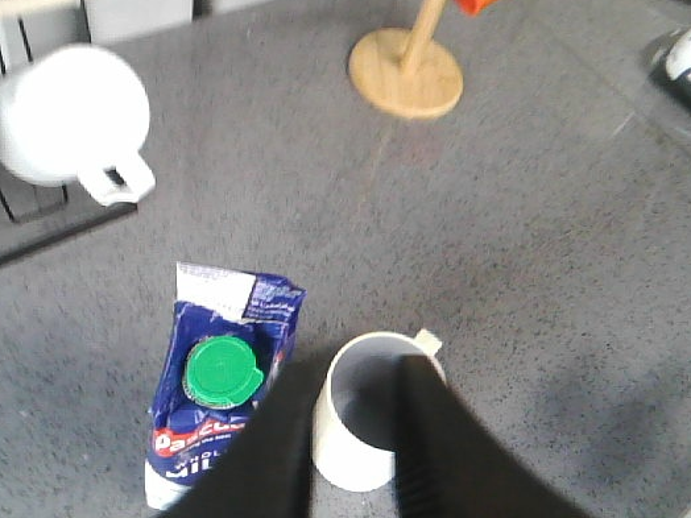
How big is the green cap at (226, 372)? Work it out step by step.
Physical size ≈ 3.5 cm
Endpoints: (185, 372), (261, 372)
Size in pixels = 261 − 185 = 76 px
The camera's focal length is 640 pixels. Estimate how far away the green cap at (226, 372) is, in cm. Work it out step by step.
Depth = focal length × physical size ÷ size in pixels = 640 × 3.5 ÷ 76 = 29.5 cm
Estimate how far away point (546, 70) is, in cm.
79.3
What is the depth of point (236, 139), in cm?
63.6
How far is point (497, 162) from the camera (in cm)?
68.8
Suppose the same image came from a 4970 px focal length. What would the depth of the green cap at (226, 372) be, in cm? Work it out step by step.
Depth = focal length × physical size ÷ size in pixels = 4970 × 3.5 ÷ 76 = 228.9 cm
